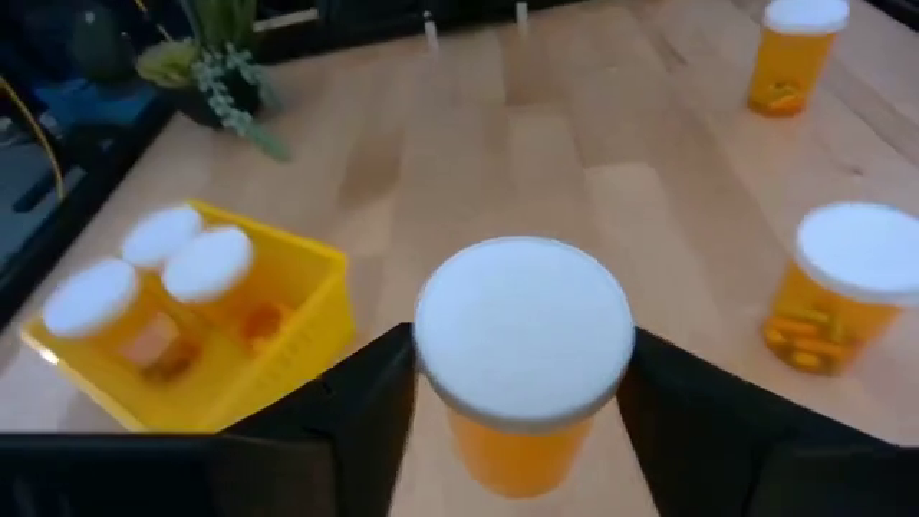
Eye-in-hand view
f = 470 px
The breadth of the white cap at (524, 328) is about 1.7 inches.
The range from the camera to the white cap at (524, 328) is 3.6 inches.
